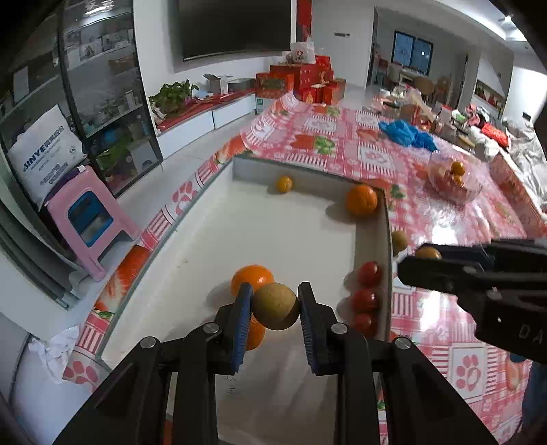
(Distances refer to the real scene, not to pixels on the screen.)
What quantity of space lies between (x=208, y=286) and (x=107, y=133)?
132.8 cm

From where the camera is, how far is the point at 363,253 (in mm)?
218

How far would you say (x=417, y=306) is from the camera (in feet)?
0.579

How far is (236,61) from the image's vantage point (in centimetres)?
165.6

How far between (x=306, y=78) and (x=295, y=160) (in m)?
2.233

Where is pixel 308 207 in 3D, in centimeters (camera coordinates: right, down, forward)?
(4.1, -3.3, 26.2)

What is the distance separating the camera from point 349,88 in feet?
11.143

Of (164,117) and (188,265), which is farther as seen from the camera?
(164,117)

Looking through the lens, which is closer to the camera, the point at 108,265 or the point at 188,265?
the point at 188,265

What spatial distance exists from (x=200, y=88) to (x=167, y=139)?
687 mm

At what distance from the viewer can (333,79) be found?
7.867 feet

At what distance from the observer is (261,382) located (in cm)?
13.6

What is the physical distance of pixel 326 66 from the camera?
2.090 meters

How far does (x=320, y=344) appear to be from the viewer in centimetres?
7.3

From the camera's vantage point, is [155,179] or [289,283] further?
[155,179]

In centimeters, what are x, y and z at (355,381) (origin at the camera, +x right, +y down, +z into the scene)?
(2.5, 4.6, 5.1)

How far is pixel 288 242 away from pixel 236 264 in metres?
0.061

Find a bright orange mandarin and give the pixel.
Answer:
(252, 278)

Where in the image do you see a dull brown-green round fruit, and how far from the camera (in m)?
(276, 305), 0.105 m
